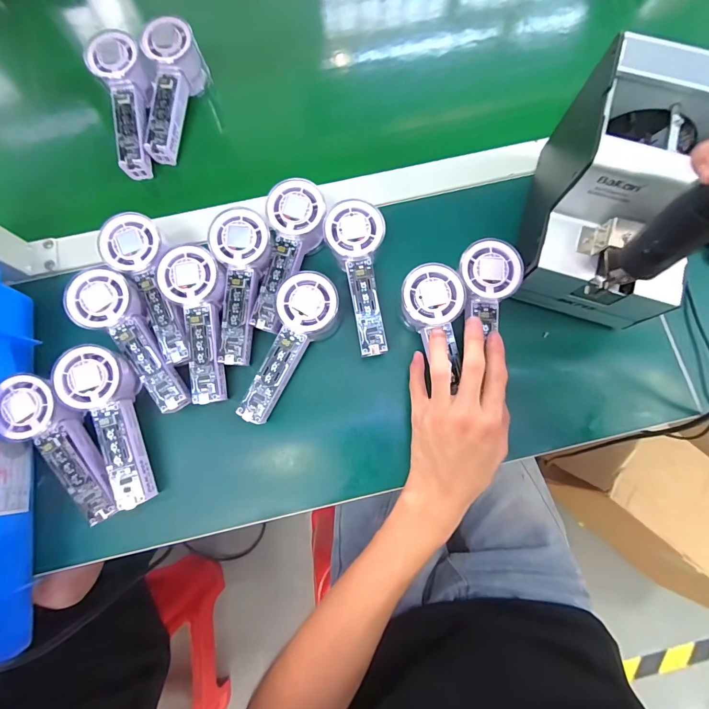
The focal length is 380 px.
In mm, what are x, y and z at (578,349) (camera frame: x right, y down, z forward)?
(238, -5, 405)

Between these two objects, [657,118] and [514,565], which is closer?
[657,118]

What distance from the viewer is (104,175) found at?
478 millimetres

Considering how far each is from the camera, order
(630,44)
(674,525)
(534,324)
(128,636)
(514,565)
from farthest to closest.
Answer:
(674,525) → (128,636) → (514,565) → (534,324) → (630,44)

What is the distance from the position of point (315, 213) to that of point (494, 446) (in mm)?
271

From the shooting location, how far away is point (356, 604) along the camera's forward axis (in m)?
0.331

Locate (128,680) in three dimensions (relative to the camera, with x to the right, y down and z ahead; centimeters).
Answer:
(-32.2, 46.6, 54.3)

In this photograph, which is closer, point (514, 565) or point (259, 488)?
point (259, 488)

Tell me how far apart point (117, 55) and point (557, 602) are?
2.663 feet

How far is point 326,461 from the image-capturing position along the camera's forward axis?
15.08 inches

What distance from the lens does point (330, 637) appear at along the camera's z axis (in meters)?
0.330

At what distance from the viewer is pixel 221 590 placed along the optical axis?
1.041 m

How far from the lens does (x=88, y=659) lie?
0.486 meters

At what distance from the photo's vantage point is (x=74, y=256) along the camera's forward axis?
1.419 ft

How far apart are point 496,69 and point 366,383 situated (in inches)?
17.16

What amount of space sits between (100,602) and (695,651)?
4.635ft

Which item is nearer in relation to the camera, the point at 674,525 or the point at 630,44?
the point at 630,44

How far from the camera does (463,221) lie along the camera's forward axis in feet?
1.469

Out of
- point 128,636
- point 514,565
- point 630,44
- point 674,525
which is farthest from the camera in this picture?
point 674,525

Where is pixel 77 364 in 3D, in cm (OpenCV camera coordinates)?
(-24.4, 0.9, 33.5)

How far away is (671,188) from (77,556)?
0.598m

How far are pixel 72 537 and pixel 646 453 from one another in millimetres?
945

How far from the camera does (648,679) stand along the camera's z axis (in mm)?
1020
